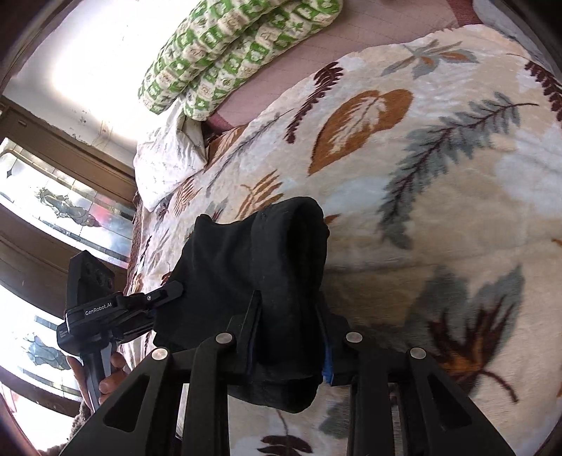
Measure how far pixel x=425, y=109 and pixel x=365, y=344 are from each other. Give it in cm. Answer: Just about 23.6 centimetres.
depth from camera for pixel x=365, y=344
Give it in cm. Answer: Somewhere near 7.2 centimetres.
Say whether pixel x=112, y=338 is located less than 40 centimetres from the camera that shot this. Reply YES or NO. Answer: YES
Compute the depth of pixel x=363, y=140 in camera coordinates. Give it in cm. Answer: The camera is 21.0 centimetres from pixel x=363, y=140.
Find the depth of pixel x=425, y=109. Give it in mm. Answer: I'd estimate 164 millimetres.
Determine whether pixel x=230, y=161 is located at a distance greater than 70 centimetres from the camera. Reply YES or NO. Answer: NO
